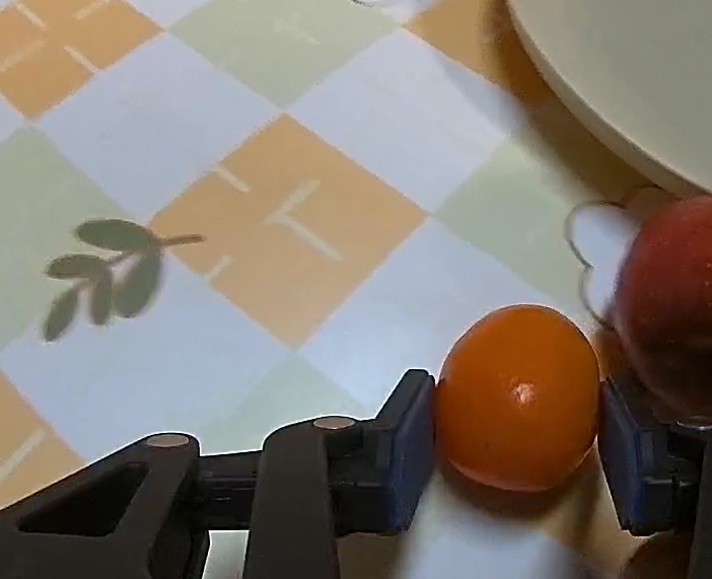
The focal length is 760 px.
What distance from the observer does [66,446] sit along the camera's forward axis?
173 mm

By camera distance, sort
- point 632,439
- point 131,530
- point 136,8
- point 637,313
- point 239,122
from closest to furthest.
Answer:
point 131,530 → point 632,439 → point 637,313 → point 239,122 → point 136,8

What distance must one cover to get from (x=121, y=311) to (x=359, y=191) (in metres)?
0.074

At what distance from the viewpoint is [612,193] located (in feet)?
0.719

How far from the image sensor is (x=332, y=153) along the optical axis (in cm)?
21.9

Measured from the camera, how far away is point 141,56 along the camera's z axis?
23.2 cm

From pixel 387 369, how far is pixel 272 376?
0.094 feet

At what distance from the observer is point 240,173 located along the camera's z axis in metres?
0.213

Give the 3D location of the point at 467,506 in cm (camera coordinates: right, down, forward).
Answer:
(2.5, 5.1, 17.3)

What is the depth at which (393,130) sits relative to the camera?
224 mm

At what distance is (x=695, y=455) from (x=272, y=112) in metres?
0.163

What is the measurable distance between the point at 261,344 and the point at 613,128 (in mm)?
111

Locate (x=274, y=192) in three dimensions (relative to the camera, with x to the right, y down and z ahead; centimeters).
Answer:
(-2.3, -2.7, 21.1)

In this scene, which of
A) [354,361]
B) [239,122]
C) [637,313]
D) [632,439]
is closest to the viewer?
[632,439]

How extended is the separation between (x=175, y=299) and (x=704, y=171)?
0.536ft

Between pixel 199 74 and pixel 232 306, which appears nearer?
pixel 232 306

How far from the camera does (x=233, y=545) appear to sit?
16.2cm

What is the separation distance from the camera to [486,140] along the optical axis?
22.5cm

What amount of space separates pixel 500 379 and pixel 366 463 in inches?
1.59

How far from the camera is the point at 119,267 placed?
196 millimetres

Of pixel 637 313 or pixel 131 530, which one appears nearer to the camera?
pixel 131 530

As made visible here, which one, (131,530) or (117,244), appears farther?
(117,244)

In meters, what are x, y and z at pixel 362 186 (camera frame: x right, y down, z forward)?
(0.002, -0.029, 0.214)
